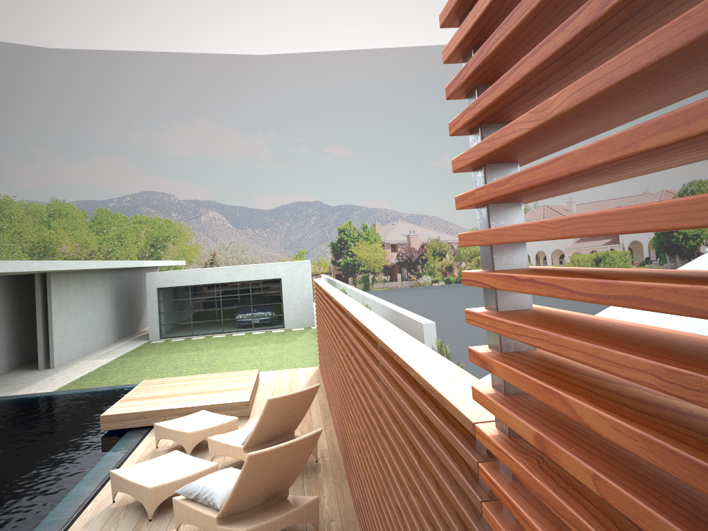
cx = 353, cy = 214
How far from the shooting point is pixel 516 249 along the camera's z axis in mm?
1292

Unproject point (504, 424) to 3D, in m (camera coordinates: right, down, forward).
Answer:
(0.31, 0.44, 1.28)

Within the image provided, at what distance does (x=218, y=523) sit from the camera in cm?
452

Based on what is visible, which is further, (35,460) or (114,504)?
(35,460)

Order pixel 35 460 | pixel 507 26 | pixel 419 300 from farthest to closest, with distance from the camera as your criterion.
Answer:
1. pixel 419 300
2. pixel 35 460
3. pixel 507 26

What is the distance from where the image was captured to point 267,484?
181 inches

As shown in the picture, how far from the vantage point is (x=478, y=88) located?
1.31m

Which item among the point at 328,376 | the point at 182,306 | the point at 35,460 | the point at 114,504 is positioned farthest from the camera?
the point at 182,306

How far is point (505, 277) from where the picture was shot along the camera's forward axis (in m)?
1.11

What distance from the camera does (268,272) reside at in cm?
2573

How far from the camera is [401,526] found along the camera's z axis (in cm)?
261

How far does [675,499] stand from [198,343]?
23.2 metres

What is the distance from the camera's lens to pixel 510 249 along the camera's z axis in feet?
4.23

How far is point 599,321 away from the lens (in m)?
1.01

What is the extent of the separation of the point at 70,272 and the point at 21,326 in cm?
225

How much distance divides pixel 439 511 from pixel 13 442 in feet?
26.9

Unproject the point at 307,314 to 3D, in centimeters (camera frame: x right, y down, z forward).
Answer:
(-197, 422, 2576)

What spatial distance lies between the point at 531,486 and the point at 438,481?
817 mm

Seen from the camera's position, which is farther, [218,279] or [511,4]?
[218,279]

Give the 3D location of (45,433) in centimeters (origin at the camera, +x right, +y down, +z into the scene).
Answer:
(-433, 307, 857)

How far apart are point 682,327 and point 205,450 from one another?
797 cm

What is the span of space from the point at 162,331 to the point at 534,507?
25.9 meters
